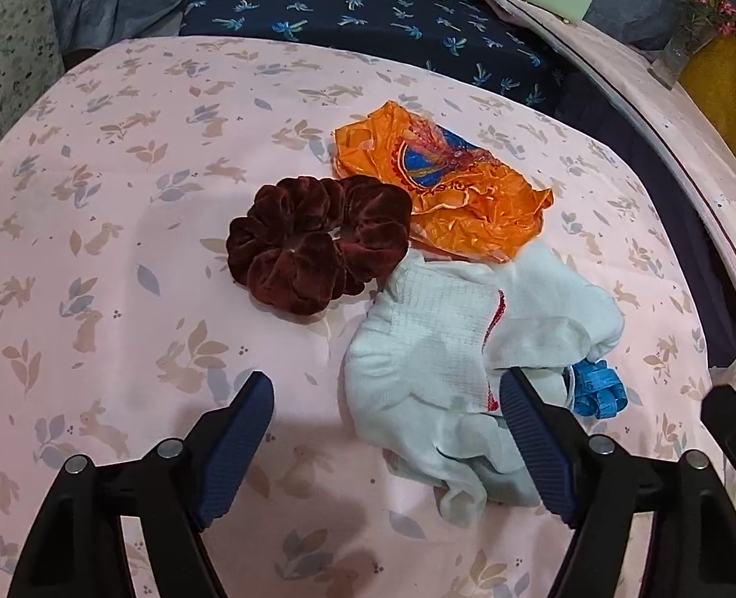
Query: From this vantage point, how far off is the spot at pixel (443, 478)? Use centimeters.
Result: Approximately 13.6 cm.
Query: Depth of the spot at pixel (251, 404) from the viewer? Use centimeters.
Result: Approximately 9.6 cm.
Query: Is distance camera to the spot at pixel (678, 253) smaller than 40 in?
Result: yes
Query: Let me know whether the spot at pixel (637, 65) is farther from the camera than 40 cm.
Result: yes
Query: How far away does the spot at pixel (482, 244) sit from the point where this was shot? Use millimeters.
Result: I'd say 174 mm.
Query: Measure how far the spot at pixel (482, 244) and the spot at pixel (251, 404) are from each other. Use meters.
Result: That's roughly 0.131 m.
